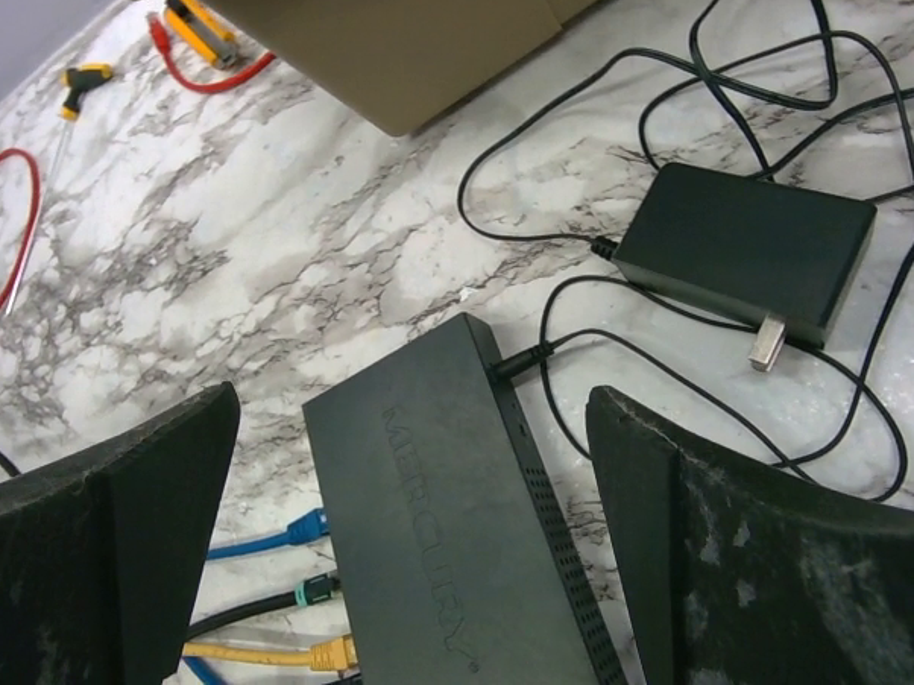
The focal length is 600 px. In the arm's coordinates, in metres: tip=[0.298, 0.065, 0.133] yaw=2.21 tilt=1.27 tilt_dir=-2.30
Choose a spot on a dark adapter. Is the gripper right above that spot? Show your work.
Dark adapter: pixel (759, 252)
Where the gripper would land: (576, 453)
Error right in the image ≈ 0.080 m
Error up in the image ≈ 0.055 m
Image right, in the arm's axes = (cos(yaw), sin(yaw)) = (cos(2.21), sin(2.21)) = (-0.597, 0.803)
Image up, in the arm's axes = (-sin(yaw), cos(yaw)) = (-0.803, -0.597)
Move = error right × image right + error up × image up = 0.080 × (-0.597, 0.803) + 0.055 × (-0.803, -0.597) = (-0.092, 0.031) m
Target = tip + move = (0.298, 0.065) + (-0.092, 0.031) = (0.206, 0.096) m
Distance to move = √((-0.092)² + 0.031²) = 0.097 m
Lined up (within 0.02 m)? 0.097 ≥ 0.02, so no
